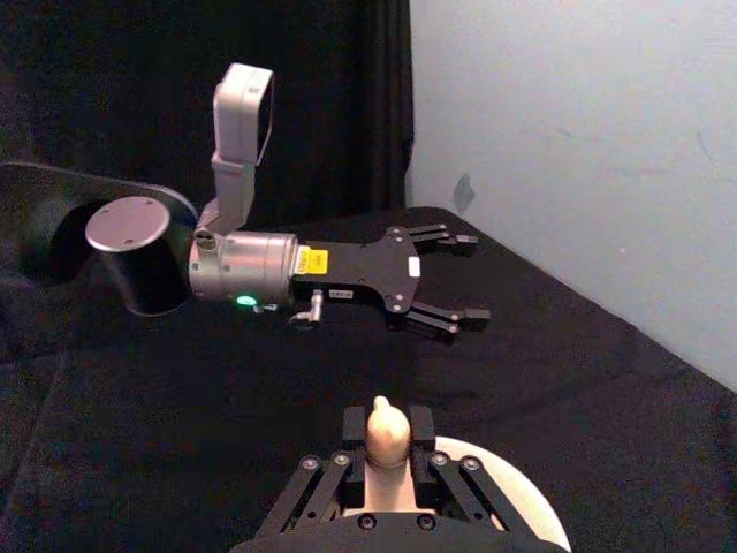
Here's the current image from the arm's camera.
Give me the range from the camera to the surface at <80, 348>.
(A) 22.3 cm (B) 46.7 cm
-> B
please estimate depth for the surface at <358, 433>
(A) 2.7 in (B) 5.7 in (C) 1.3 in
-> B
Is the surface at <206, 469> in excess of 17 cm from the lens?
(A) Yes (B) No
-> A
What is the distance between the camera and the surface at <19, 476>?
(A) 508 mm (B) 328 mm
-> B
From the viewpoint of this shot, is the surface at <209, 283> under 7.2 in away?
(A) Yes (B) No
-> B
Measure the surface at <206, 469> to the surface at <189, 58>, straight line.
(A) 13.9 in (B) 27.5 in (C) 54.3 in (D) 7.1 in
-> B
